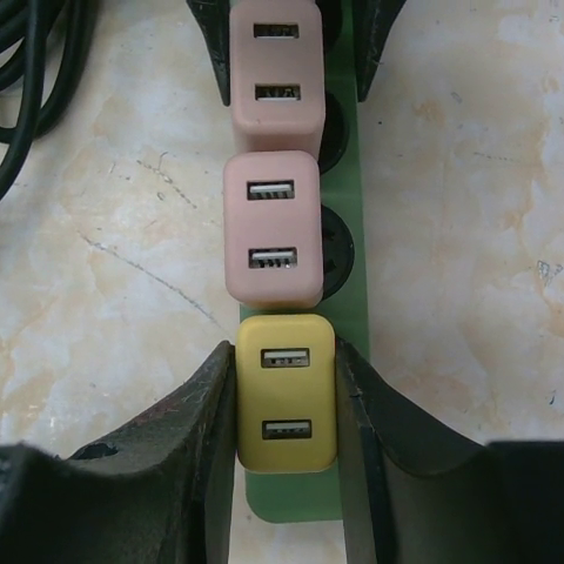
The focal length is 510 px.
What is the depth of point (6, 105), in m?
0.215
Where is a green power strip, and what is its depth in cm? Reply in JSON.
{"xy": [289, 498], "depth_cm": 17.2}
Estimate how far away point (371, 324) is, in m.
0.222
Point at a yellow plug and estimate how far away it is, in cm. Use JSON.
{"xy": [286, 388], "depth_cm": 12.8}
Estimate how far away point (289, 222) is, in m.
0.133
